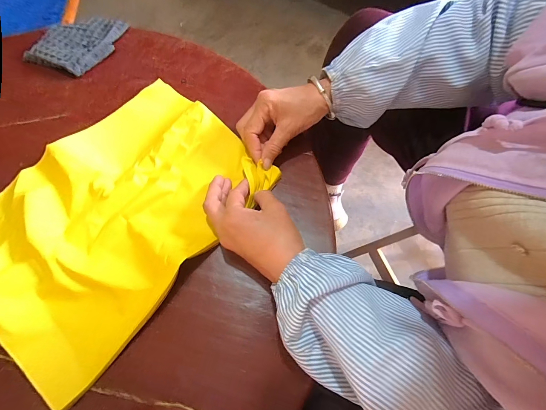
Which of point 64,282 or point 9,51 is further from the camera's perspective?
point 9,51

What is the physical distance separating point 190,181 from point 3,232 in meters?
0.223

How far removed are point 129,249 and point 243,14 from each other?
1296 millimetres

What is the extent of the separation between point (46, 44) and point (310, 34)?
1104mm

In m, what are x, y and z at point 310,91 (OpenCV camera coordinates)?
(0.048, -0.144, 0.355)

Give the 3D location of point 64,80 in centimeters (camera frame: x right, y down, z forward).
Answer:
(-32.9, -19.7, 44.3)

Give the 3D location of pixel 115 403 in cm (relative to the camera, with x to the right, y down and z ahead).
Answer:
(-15.9, 20.0, 28.3)

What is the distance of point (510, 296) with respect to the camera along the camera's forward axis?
0.189 meters

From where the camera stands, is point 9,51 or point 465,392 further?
point 9,51

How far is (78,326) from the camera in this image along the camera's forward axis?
0.982 feet

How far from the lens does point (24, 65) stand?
17.61 inches

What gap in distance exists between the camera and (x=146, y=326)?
31.0 cm

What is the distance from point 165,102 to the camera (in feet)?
1.360

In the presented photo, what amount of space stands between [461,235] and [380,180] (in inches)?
29.67

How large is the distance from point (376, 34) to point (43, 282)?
18.48 inches

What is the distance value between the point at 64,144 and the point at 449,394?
1.608 feet

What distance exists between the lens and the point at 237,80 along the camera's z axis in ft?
1.486

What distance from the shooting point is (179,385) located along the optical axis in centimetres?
29.2

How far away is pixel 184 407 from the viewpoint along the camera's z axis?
0.285 m

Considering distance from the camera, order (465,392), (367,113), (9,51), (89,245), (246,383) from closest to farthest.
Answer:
(465,392) → (246,383) → (89,245) → (367,113) → (9,51)

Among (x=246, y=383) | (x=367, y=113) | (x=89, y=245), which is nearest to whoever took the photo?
(x=246, y=383)

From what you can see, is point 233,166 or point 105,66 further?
point 105,66

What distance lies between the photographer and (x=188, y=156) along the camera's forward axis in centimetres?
38.0
